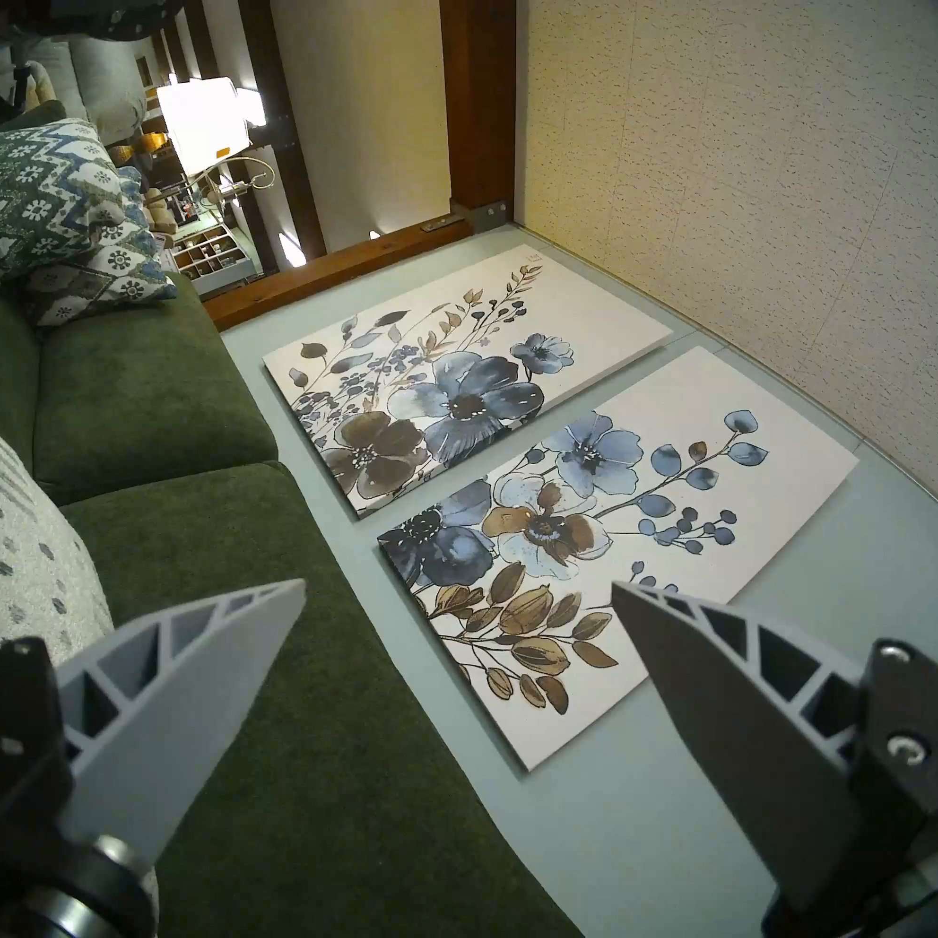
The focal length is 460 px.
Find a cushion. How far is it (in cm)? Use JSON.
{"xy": [145, 398], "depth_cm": 87.7}
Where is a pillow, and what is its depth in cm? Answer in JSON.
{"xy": [40, 187], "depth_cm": 71.5}
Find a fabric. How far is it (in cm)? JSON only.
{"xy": [338, 819], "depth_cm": 46.8}
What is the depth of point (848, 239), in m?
1.06
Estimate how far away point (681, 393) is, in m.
1.35
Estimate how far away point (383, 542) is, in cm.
112.9
